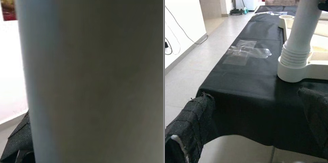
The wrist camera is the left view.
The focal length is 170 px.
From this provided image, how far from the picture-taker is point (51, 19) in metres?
0.053

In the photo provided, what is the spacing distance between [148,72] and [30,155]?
0.182 ft

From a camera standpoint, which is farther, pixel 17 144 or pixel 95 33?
pixel 17 144

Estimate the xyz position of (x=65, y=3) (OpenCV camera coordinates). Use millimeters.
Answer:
(-5, -24, 52)

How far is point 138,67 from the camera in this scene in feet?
0.180

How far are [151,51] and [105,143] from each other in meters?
0.034

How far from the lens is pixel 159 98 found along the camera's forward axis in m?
0.058

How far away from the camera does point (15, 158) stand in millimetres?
69

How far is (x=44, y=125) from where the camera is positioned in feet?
0.210

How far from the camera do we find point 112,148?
0.205ft

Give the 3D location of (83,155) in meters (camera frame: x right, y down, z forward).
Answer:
(0.001, 0.027, 0.065)

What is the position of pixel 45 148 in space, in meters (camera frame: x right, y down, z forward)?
(-0.014, 0.026, 0.068)

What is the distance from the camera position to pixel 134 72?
0.055 metres

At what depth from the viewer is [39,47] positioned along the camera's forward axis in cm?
5.6

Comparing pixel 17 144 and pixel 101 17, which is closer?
pixel 101 17

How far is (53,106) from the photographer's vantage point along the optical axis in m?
0.060

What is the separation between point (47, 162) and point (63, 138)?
1.5cm

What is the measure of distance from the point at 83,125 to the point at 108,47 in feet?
0.088

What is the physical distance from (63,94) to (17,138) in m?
0.035
